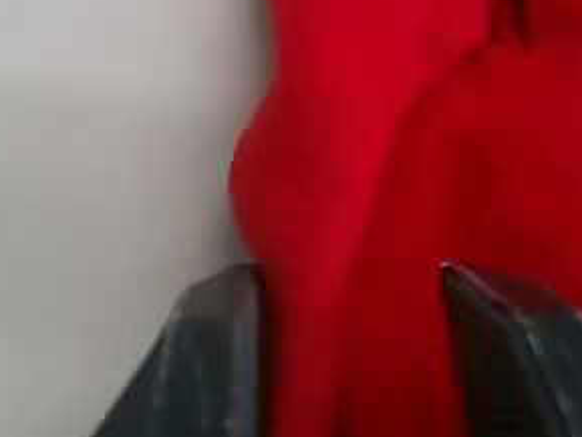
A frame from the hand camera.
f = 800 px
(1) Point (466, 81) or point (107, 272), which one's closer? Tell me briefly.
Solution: Point (107, 272), it seems.
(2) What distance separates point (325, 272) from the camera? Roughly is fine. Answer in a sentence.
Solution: Its depth is about 9 centimeters.
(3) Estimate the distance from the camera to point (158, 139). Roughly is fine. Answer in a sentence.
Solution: Its depth is about 13 centimeters.
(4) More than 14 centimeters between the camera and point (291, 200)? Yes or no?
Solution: no
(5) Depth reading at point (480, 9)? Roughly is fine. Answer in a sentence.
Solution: It's 15 centimeters away.
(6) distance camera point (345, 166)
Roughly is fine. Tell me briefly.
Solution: Close to 10 centimeters.
